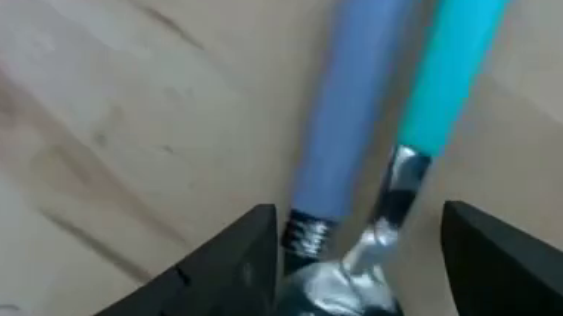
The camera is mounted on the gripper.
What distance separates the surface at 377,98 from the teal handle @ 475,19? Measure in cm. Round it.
3 cm.
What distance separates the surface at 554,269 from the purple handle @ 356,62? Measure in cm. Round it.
6 cm.
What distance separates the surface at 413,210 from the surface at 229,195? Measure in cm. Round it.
5 cm.
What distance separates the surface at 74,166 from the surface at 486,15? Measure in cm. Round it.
11 cm.
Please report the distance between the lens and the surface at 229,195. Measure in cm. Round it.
12 cm.
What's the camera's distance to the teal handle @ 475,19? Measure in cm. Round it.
9 cm.
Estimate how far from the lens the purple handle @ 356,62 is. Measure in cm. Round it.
11 cm.
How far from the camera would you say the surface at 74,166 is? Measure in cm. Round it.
13 cm.
